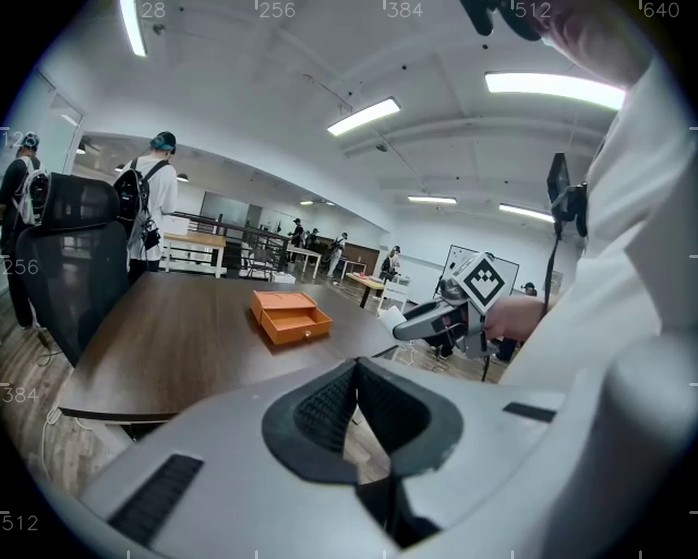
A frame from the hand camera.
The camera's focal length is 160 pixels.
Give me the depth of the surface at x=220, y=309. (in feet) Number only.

1.8

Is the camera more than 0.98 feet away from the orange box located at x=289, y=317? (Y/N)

Y

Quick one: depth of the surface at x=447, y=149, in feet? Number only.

7.7

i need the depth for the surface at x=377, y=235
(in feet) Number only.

18.8

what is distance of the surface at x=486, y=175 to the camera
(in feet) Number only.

8.2

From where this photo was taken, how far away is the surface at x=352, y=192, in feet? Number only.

14.1

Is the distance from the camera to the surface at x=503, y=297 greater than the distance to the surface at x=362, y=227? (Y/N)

N

